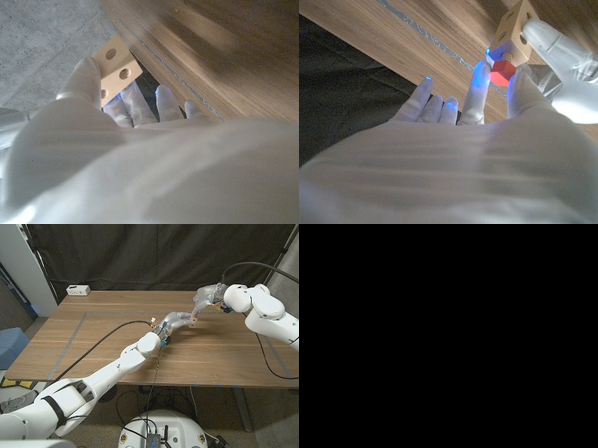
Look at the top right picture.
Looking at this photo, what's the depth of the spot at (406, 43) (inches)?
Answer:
15 in from the camera.
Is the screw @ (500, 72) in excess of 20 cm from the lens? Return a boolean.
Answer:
False
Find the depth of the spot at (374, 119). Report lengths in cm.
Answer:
The depth is 49 cm.
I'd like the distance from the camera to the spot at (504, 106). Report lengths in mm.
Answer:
Looks like 503 mm.
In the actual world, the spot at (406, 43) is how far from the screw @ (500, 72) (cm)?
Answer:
About 34 cm.
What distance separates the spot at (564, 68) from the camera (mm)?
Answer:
About 124 mm from the camera.
